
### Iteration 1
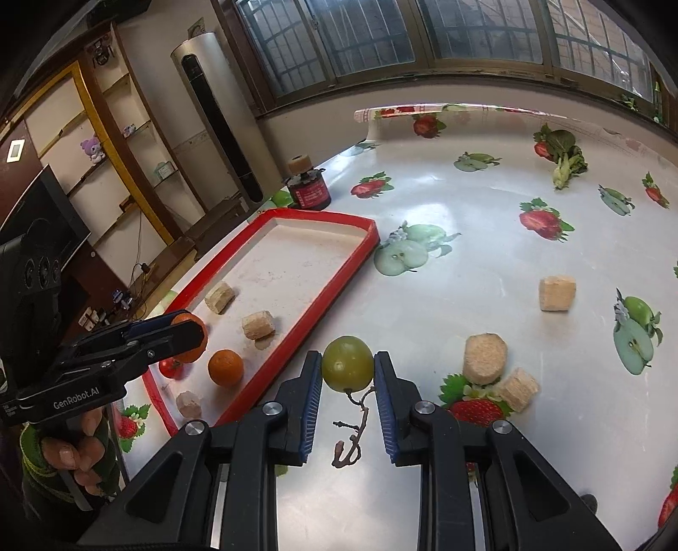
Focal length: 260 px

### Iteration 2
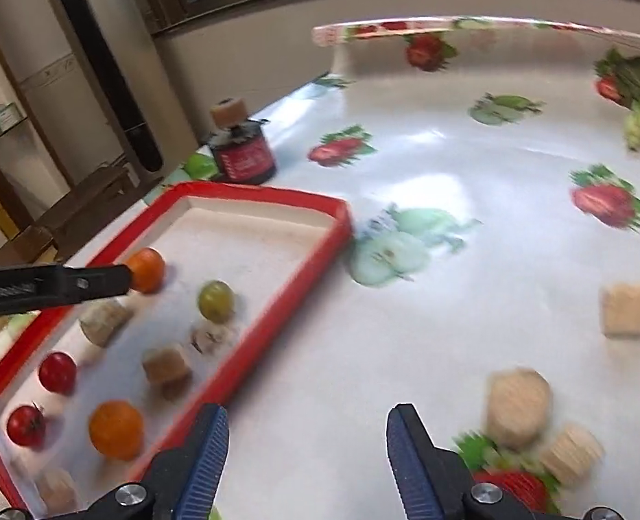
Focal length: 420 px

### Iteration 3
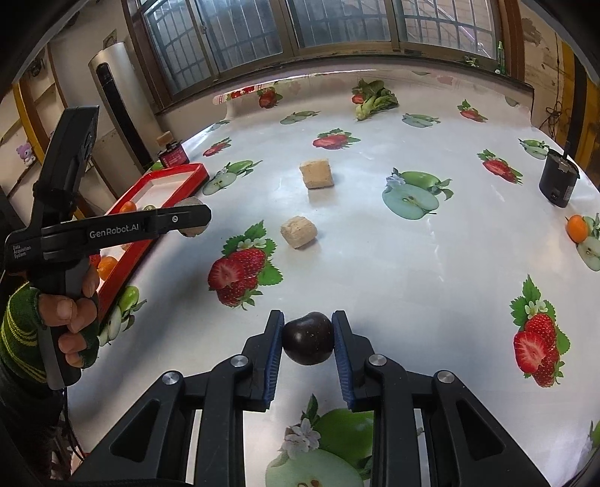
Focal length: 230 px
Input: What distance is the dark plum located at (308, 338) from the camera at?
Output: 103 millimetres
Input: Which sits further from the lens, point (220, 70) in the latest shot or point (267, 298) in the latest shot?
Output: Point (220, 70) in the latest shot
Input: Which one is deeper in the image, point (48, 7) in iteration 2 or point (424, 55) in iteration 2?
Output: Point (48, 7) in iteration 2
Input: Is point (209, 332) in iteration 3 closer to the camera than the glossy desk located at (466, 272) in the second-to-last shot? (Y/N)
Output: Y
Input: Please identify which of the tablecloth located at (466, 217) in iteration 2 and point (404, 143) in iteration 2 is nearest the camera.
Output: The tablecloth located at (466, 217) in iteration 2
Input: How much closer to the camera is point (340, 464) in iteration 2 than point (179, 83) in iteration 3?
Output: 1234 millimetres
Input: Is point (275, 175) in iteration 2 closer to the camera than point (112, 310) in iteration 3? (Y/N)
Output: N
